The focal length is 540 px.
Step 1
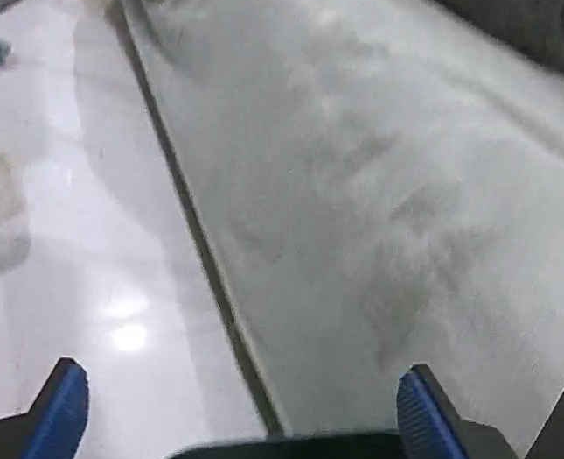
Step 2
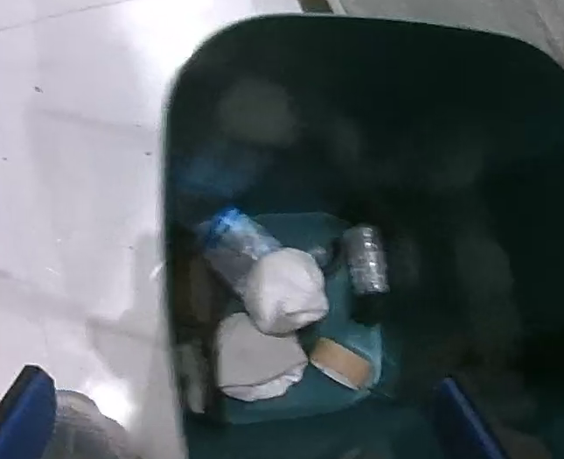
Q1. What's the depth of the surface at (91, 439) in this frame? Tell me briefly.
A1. Measured from the camera, the surface at (91, 439) is 39.9cm away.

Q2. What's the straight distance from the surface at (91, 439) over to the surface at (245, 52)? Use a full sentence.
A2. The surface at (245, 52) lies at a distance from the surface at (91, 439) of about 34.1cm.

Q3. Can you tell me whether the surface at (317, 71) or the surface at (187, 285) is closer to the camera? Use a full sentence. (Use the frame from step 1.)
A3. Of the surface at (317, 71) and the surface at (187, 285), the camera is closer to the surface at (317, 71).

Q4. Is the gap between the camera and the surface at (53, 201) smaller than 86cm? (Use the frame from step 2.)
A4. yes

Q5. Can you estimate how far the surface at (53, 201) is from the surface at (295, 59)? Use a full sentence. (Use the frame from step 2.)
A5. The distance separating the surface at (295, 59) and the surface at (53, 201) is roughly 30.9cm.

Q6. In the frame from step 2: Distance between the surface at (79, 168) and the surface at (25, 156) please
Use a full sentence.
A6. Measured in 3D, the distance from the surface at (79, 168) to the surface at (25, 156) is 5.2cm.

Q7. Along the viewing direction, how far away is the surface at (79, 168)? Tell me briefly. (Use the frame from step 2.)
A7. The camera is separated from the surface at (79, 168) by 45.6cm.

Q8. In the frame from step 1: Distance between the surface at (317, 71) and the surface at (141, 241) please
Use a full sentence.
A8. The distance from the surface at (317, 71) to the surface at (141, 241) is 39.7cm.

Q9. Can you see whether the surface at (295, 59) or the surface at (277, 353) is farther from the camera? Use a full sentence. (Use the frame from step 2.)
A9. Ranking the surface at (295, 59) and the surface at (277, 353) by depth, the farther comes out as the surface at (277, 353).

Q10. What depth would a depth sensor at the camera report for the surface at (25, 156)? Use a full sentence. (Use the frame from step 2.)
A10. The distance between the lens and the surface at (25, 156) is 44.5cm.

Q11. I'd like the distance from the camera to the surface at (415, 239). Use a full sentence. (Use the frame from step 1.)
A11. The image puts the surface at (415, 239) at a depth of 36.2cm.

